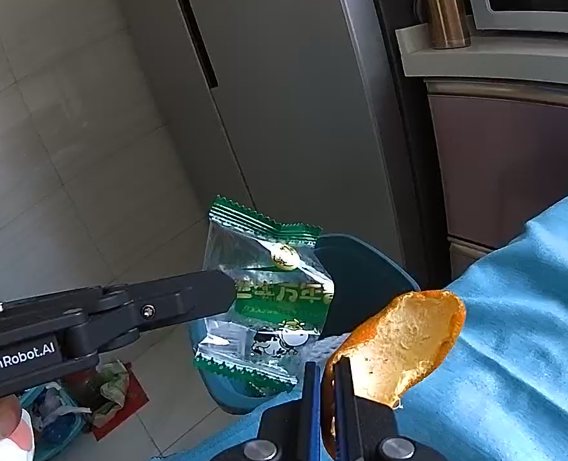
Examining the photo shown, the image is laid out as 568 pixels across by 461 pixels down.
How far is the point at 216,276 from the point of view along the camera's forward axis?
0.538 ft

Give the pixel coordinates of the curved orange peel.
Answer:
(401, 346)

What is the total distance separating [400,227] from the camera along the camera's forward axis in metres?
0.731

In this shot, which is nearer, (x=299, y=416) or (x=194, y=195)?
(x=299, y=416)

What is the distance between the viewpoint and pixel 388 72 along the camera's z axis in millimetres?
623

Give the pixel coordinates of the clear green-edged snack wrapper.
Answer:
[265, 304]

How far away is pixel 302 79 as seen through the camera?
70.4cm

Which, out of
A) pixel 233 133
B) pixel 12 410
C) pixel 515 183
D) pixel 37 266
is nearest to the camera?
pixel 12 410

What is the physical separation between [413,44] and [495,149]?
225 mm

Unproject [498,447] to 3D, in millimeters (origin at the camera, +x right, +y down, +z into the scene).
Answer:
(90, 91, 132)

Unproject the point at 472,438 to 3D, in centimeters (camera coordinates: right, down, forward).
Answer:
(8.2, 9.0, 14.2)

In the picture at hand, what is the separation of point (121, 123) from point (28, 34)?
1.576 feet

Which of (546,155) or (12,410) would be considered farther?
(546,155)

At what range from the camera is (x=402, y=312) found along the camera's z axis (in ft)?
0.456

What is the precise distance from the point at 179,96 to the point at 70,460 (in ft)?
4.214

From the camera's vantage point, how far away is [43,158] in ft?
3.672

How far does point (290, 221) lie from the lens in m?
1.034

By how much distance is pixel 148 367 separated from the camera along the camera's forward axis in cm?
140.4

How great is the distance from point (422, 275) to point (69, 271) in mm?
1137
